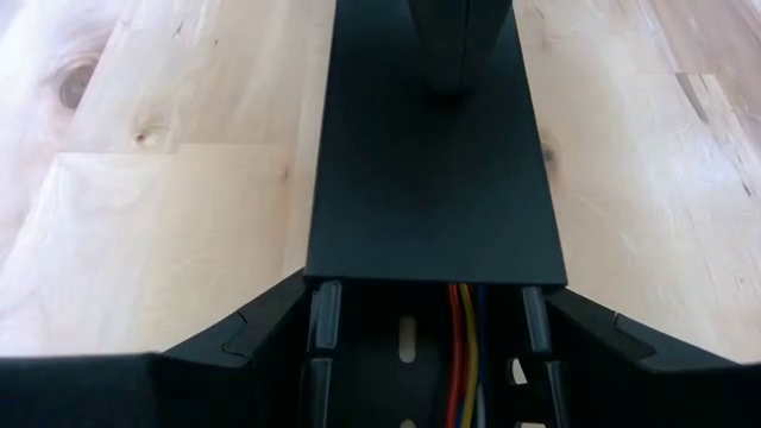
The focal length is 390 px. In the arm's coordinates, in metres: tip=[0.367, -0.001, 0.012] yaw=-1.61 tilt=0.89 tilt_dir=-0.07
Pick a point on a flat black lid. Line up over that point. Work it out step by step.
Flat black lid: at (434, 178)
Spot straight below the gripper: (419, 284)
Offset right in the picture ≈ 0.001 m
Offset up in the picture ≈ 0.010 m
Picture right, in the arm's axes = (cos(yaw), sin(yaw)) = (cos(-1.61), sin(-1.61)) = (-0.039, -0.999)
Picture up, in the arm's axes = (-sin(yaw), cos(yaw)) = (0.999, -0.039)
Move = offset right × picture right + offset up × picture up = 0.001 × (-0.039, -0.999) + 0.010 × (0.999, -0.039) = (0.010, -0.001) m
Goal = tip + move = (0.367, -0.001) + (0.010, -0.001) = (0.377, -0.002) m
Length of the move = √(0.010² + (-0.001)²) = 0.010 m
Lined up already (within 0.02 m)? 0.010 < 0.02, so yes
